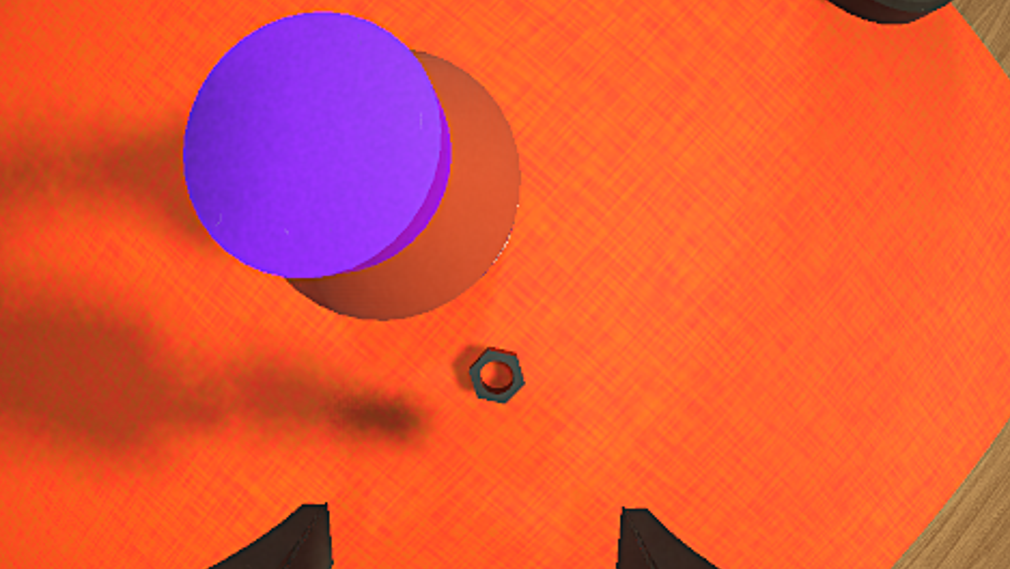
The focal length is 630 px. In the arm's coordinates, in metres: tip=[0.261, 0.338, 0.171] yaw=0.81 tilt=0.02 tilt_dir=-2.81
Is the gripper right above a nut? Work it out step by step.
Nut: at (489, 391)
Spot straight below the gripper: (483, 444)
Error right in the image: about 0.002 m
Error up in the image: about 0.020 m
Image right, in the arm's axes = (cos(yaw), sin(yaw)) = (cos(0.81), sin(0.81)) = (0.689, 0.724)
Image up, in the arm's axes = (-sin(yaw), cos(yaw)) = (-0.724, 0.689)
Move = error right * image right + error up * image up = 0.002 * (0.689, 0.724) + 0.020 * (-0.724, 0.689) = (-0.013, 0.015) m
Goal = tip + move = (0.261, 0.338) + (-0.013, 0.015) = (0.248, 0.353) m
Length of the move = sqrt((-0.013)^2 + 0.015^2) = 0.01985 m
Lined up (within 0.02 m)? 0.01985 < 0.02, so yes
